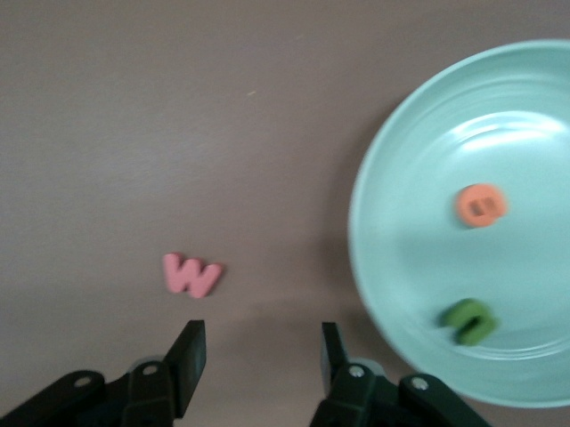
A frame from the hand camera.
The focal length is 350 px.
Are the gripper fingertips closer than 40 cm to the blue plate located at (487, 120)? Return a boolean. true
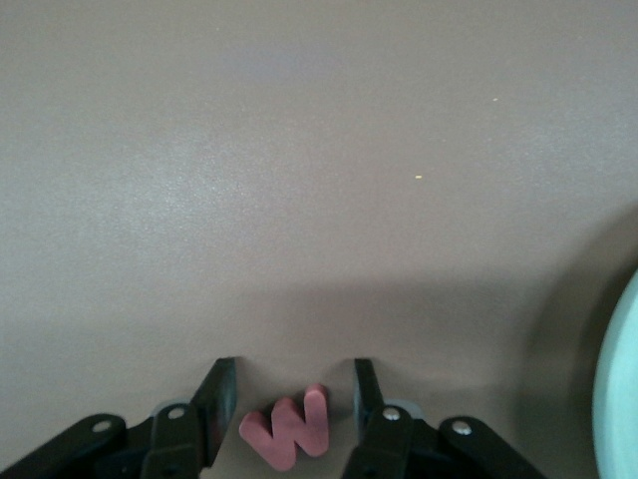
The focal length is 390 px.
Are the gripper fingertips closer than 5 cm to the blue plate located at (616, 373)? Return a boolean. false
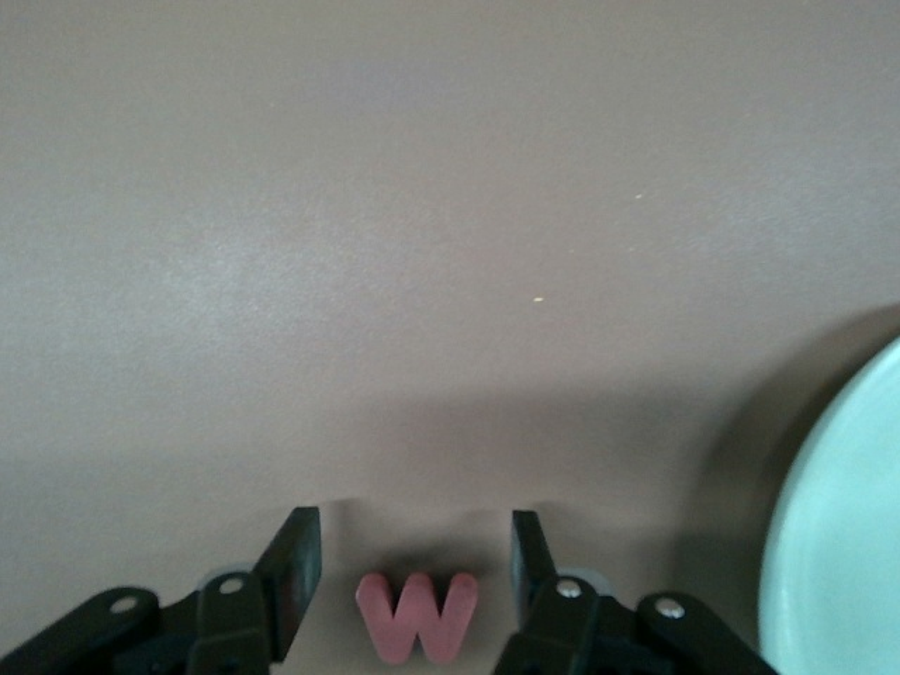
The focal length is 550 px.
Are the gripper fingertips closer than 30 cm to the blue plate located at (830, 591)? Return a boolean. true
